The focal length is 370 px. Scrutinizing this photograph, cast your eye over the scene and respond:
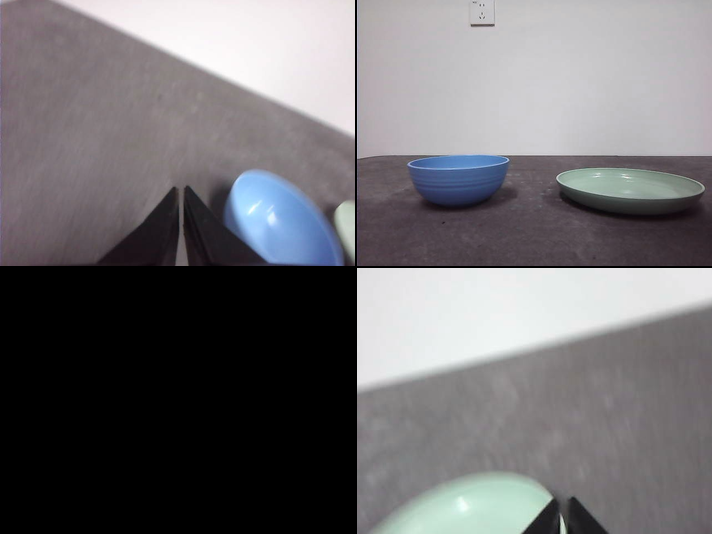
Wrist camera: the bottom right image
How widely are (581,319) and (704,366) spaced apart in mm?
277

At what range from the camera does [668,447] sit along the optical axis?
14.29 inches

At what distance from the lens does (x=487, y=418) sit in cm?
55.6

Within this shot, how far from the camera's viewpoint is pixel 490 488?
0.364 metres

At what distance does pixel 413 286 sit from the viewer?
71.8 cm

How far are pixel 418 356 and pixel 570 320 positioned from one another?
328 mm

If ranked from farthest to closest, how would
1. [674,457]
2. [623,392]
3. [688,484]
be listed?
[623,392] → [674,457] → [688,484]

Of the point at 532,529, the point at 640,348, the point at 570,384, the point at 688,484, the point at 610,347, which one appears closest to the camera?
the point at 532,529

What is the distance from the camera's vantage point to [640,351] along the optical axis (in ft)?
1.953

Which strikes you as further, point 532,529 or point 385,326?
point 385,326

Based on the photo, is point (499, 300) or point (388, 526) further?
point (499, 300)

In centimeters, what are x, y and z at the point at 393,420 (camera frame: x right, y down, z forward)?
(-24.8, 3.6, 66.7)

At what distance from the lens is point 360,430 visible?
2.214ft

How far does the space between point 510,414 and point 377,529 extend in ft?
0.750

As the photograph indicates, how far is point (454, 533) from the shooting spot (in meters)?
0.342

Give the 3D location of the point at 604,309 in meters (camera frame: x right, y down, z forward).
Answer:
(0.131, -0.171, 0.683)

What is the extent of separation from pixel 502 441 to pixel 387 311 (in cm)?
42.8

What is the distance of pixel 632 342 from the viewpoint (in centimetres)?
64.6

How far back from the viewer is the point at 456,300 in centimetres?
71.8

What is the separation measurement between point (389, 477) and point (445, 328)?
35.5cm

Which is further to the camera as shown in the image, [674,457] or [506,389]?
[506,389]

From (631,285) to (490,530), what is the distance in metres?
0.505

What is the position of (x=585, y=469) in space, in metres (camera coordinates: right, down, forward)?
(0.053, 0.072, 0.376)
